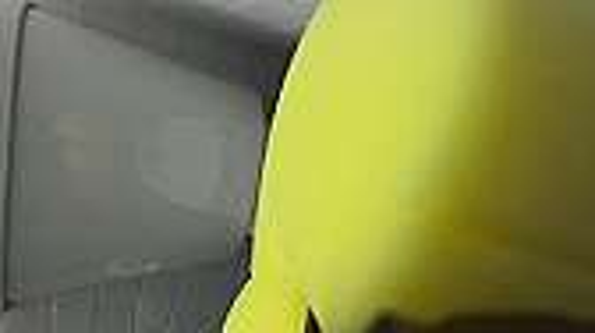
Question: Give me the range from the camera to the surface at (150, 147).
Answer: 45.4 centimetres

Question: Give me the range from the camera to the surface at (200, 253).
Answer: 56.3 centimetres

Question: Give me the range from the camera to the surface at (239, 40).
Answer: 66.7 centimetres

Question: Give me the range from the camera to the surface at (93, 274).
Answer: 46.1 centimetres

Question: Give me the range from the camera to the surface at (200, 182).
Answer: 51.1 centimetres

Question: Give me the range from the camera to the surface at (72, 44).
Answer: 40.3 centimetres

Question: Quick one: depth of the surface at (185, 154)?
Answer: 48.9 centimetres

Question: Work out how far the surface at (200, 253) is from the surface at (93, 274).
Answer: 16.6 centimetres

